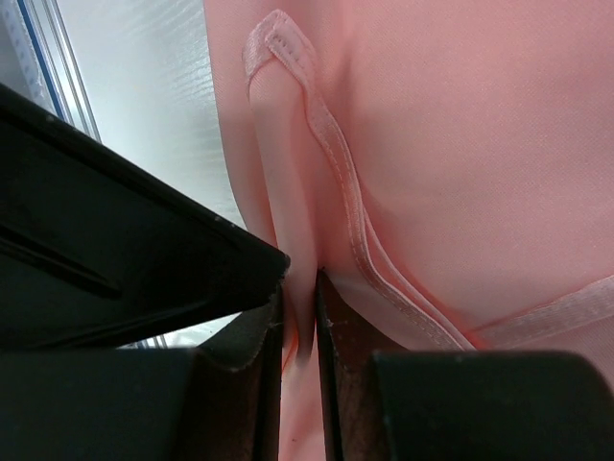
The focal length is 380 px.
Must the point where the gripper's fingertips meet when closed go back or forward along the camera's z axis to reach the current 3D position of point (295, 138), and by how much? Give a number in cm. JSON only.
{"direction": "back", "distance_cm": 2.4}

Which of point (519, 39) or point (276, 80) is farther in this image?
point (276, 80)

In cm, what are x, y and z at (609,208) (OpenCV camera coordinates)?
(6.6, -0.5, 8.1)

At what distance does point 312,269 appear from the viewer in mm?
137

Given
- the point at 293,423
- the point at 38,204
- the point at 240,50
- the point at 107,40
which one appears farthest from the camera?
the point at 107,40

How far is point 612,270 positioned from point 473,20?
0.07 metres

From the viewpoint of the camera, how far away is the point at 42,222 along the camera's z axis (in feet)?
0.23

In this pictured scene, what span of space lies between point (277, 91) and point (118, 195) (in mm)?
66

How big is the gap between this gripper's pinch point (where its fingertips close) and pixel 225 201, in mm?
61

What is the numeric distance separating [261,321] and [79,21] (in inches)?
9.75

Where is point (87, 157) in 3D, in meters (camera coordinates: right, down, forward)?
(-0.040, -0.014, 0.068)

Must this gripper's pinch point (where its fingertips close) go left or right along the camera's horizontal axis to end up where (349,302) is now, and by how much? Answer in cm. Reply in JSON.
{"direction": "right", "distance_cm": 1.9}

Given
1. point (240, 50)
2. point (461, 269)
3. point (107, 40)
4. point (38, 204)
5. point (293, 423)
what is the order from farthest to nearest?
point (107, 40), point (293, 423), point (240, 50), point (461, 269), point (38, 204)

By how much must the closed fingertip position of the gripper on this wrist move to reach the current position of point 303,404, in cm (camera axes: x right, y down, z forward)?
(0.1, 5.3, 1.0)

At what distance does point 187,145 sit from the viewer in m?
0.19

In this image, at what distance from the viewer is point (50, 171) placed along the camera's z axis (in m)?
0.07

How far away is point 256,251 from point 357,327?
3.7 cm

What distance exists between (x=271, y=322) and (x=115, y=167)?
59 mm

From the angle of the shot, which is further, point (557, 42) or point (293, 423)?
point (293, 423)

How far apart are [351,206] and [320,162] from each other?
0.02 m

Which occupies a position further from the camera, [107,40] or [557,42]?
[107,40]

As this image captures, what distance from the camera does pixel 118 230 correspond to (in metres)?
0.07

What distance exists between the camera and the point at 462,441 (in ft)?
0.10

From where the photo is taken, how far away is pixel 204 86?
16.5 cm

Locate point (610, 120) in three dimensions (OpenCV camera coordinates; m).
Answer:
(0.062, -0.023, 0.076)

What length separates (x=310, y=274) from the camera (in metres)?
0.14

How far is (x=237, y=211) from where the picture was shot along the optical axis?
0.18 metres
